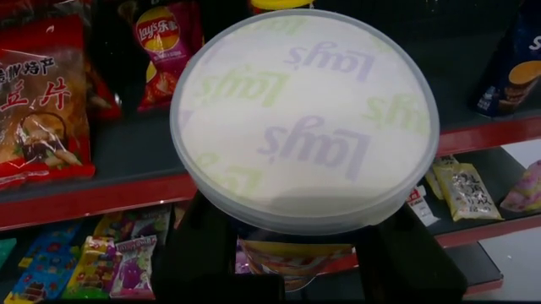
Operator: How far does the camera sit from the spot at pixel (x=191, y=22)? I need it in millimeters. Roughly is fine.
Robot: 498 mm.
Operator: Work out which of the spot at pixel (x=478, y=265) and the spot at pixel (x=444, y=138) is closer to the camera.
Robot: The spot at pixel (x=444, y=138).
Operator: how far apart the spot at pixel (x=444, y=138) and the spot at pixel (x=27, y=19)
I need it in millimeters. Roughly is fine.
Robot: 703 mm.
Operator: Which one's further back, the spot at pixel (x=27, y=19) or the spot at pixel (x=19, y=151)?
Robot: The spot at pixel (x=27, y=19).
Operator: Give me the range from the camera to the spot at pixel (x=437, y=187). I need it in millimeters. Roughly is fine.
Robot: 832 mm.
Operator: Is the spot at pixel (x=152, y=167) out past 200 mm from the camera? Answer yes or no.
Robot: Yes.
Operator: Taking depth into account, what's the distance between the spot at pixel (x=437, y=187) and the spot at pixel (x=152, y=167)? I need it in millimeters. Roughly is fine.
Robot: 804 mm.
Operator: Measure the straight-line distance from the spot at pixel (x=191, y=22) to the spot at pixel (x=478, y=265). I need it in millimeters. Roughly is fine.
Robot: 1290 mm.
